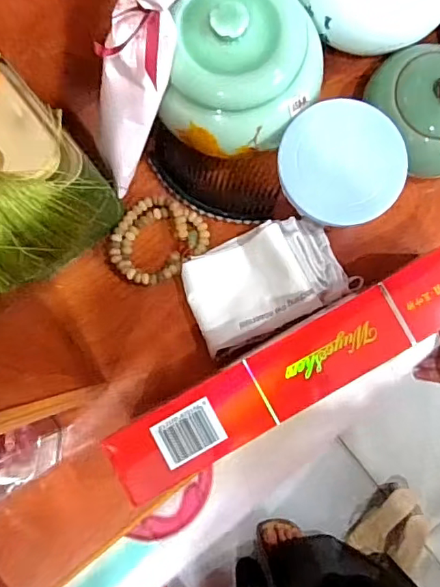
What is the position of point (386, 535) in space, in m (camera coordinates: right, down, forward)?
(0.332, 0.482, 1.008)

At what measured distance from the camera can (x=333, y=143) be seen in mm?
370

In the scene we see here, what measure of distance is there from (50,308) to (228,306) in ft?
0.478

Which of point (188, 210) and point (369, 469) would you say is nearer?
point (188, 210)

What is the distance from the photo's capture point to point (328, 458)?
3.606 feet

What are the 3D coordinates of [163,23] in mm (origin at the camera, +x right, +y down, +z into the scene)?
(-35, -172, 329)

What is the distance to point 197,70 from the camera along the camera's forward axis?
35.5cm

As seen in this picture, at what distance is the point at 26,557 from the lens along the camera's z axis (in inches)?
16.50

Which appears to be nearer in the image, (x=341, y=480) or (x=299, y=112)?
(x=299, y=112)

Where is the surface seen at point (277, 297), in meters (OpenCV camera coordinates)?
(0.045, 0.003, 0.399)

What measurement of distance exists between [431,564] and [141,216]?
0.973 meters

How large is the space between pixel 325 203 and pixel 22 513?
336 millimetres

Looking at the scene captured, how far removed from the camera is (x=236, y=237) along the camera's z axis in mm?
432

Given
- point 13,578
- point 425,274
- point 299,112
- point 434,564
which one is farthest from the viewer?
point 434,564

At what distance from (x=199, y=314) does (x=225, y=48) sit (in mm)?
196

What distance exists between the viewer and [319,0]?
14.87 inches

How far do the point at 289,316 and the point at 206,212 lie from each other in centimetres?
11.6

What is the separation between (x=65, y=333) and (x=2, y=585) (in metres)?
0.197

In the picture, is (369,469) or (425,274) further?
(369,469)

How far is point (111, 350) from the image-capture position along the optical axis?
43.3cm

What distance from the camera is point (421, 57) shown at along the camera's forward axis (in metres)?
0.386

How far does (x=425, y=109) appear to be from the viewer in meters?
0.402

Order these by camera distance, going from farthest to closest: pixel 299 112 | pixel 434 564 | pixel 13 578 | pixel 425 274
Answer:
pixel 434 564
pixel 13 578
pixel 299 112
pixel 425 274
